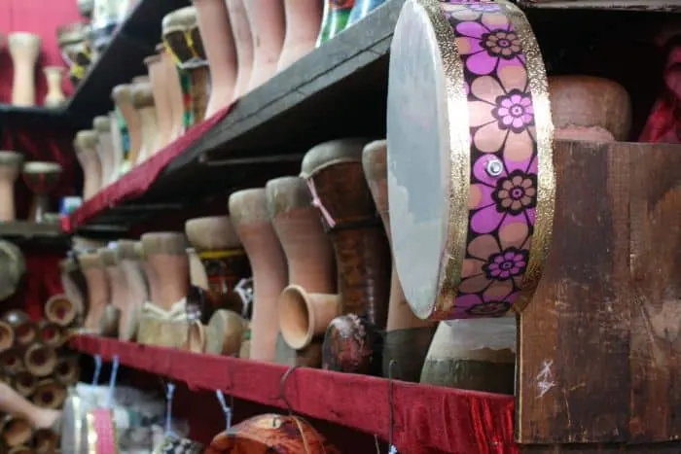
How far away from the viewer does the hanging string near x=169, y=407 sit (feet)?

Roughly 13.9 ft.

